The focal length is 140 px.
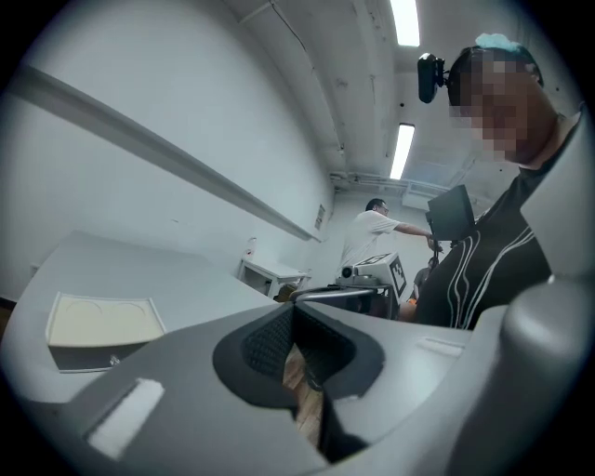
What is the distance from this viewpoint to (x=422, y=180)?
2.360 metres

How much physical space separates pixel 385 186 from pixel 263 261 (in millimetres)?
2879

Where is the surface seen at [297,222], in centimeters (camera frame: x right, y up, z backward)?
(0.4, 22.2, -222.8)

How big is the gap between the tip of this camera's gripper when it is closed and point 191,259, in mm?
1107

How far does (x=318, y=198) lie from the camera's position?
275.8 centimetres

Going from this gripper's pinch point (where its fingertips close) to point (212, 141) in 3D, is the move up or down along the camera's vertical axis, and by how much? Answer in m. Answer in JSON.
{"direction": "up", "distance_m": 0.766}

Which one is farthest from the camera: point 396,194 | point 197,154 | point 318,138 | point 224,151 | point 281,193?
point 396,194

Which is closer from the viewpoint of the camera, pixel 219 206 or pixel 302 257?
pixel 219 206

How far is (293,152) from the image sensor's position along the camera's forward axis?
1.724 m

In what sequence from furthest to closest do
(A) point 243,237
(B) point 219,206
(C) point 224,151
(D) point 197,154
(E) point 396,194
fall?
(E) point 396,194
(A) point 243,237
(B) point 219,206
(C) point 224,151
(D) point 197,154

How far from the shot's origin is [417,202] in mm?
2481

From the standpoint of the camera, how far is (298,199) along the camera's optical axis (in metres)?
2.116

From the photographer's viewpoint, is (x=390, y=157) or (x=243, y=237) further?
(x=390, y=157)

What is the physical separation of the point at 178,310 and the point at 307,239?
2669 millimetres

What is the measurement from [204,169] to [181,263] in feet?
2.433

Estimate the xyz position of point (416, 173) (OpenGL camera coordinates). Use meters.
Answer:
(2.488, 1.321, -2.264)

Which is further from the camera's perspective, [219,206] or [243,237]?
[243,237]

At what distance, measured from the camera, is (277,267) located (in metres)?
1.767

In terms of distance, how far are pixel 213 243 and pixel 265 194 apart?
73.6cm

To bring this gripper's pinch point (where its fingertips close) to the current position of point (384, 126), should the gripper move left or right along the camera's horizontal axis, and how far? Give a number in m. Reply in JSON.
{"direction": "right", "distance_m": 1.328}

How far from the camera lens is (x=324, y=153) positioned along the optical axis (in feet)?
8.087

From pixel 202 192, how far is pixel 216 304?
3.087 ft

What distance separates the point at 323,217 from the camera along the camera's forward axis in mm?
3260

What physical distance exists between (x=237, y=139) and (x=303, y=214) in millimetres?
1546

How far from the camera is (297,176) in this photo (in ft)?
6.333

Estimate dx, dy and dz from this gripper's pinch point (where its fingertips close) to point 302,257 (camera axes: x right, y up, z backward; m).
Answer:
(0.116, -0.403, -2.834)

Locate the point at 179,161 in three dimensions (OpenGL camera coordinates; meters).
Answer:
(-0.857, 0.553, -0.781)
